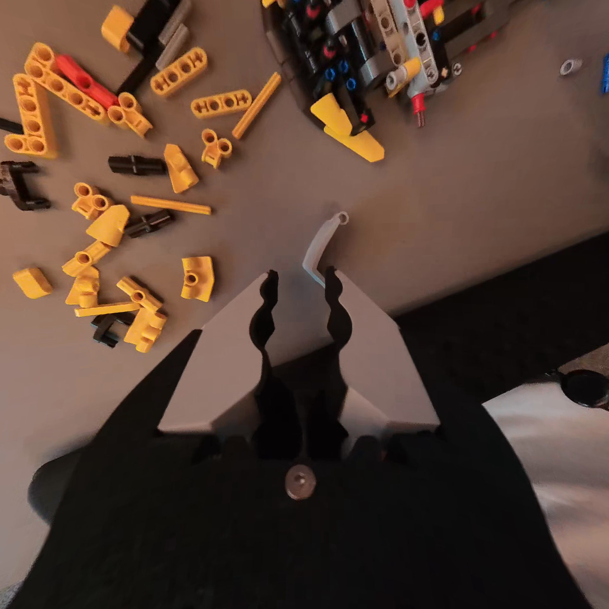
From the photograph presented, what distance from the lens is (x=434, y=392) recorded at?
7.2 cm

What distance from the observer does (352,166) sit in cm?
16.0

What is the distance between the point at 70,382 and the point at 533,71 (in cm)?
35.6

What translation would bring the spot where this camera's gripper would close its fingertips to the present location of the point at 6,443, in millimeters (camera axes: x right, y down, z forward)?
(-179, 98, 1)

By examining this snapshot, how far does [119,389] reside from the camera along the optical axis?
16.1cm

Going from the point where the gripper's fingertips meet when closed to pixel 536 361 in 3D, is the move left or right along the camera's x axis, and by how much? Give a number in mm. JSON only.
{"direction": "right", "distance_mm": 193}

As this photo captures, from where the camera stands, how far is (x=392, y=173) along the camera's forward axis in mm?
167

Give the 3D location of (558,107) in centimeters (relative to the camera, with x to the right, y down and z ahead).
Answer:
(18.0, -14.0, 18.1)

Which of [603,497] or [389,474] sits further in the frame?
[603,497]

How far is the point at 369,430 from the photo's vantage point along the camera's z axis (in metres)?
0.066

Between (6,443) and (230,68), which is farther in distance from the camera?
(6,443)

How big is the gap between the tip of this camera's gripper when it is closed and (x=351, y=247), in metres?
0.045

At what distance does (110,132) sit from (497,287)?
0.264 metres

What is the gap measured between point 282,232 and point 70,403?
0.167 meters

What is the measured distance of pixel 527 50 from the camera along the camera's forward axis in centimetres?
16.6

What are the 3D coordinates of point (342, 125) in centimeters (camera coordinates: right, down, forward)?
(2.0, -9.6, 13.8)

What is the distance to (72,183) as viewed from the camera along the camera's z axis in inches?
5.14

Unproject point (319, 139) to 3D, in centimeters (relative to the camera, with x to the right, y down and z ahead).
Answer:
(0.9, -9.8, 15.2)

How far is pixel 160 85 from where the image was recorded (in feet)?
0.420

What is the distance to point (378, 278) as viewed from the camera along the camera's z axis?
184 mm

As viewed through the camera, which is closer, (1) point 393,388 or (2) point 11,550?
(1) point 393,388

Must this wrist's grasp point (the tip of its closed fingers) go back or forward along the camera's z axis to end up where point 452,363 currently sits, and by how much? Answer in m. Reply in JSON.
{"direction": "forward", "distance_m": 0.039}

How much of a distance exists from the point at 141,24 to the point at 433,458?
200 mm

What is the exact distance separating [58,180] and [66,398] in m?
0.124

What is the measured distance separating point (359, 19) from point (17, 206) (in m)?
0.182

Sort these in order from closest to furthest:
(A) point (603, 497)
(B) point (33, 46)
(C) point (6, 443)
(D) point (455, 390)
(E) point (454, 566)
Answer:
(E) point (454, 566) → (D) point (455, 390) → (B) point (33, 46) → (C) point (6, 443) → (A) point (603, 497)

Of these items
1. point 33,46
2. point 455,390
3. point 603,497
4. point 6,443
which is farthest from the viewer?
point 603,497
